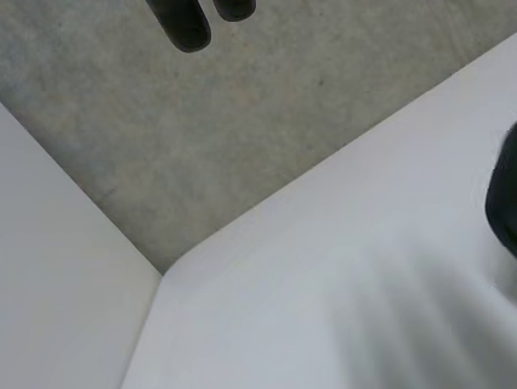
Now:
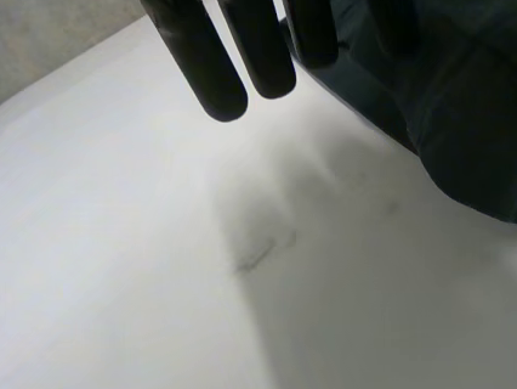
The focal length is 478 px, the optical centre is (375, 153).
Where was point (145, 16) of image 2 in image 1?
[293, 180]
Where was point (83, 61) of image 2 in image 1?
[243, 226]
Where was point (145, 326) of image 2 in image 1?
out of view
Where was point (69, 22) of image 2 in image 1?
[234, 190]
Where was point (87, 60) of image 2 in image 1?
[247, 226]
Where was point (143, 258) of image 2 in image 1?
out of view
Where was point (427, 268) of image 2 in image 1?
out of view
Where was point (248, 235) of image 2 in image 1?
out of view
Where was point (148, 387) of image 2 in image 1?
out of view
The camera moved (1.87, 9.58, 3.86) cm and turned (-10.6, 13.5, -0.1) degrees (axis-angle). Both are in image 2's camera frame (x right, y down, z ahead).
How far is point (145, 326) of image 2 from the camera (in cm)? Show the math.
Match in image 1: out of view, so can't triangulate
Depth by eye ≈ 17.4 cm
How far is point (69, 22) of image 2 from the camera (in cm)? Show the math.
Match in image 1: (234, 190)
Lens distortion: small
Without the rotation = (234, 190) rotated by (10.6, -13.5, 0.1) degrees = (99, 100)
Shift in y = 100 - 22 = 78 px
Pixels from centre = 100 - 153 = -53 px
Depth = (focal length * move down - pixels from centre * move ahead) / shift = (478 * 9.58 - (-53) * 3.86) / 78 = (4579.24 - (-204.58)) / 78 = 4783.82 / 78 = 61.3 cm
